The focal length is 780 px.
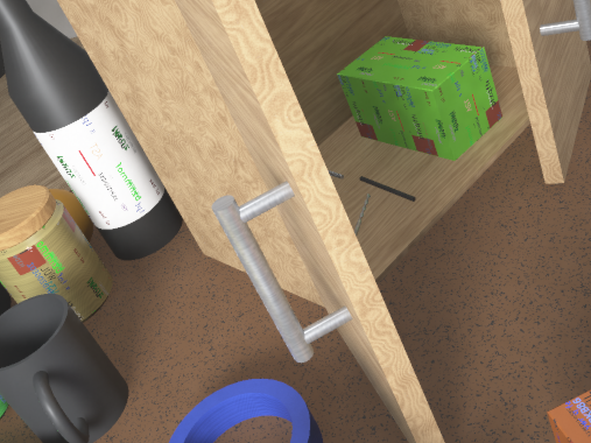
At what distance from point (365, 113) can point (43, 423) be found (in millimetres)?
380

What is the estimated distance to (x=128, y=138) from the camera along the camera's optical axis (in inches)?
27.45

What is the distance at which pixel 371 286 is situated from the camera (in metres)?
0.356

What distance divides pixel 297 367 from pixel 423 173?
21.4 cm

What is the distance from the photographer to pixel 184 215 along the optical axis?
67.3 cm

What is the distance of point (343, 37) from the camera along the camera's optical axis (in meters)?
0.759

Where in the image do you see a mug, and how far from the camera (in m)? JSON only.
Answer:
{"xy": [53, 371], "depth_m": 0.532}

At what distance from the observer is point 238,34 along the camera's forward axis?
11.08 inches

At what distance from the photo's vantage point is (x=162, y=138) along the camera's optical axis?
596 mm

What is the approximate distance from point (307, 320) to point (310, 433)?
0.125 meters

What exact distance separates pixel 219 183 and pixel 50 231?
16.7cm

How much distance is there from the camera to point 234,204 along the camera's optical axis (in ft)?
1.127

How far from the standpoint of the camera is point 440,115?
25.08 inches

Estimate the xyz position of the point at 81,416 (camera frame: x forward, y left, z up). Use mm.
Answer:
(555, 152, -138)

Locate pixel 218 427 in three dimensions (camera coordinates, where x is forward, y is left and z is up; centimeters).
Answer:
(52.5, 5.2, -13.7)
